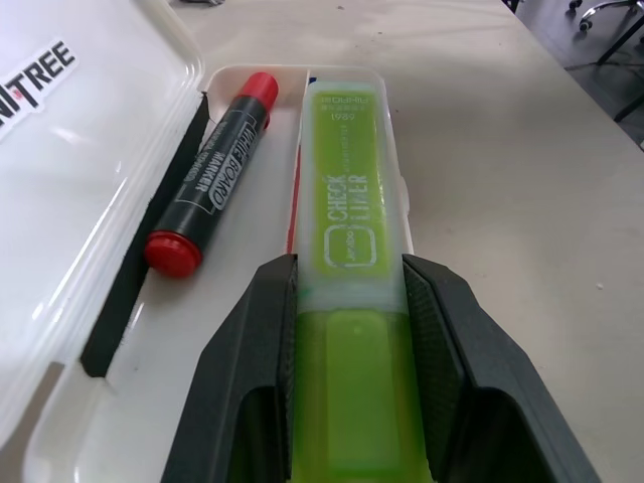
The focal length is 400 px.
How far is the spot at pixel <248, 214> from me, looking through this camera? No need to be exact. 16cm
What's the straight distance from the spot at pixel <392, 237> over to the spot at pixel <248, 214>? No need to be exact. 8cm
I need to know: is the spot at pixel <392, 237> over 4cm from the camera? yes
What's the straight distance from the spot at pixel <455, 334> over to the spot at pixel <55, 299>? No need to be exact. 9cm
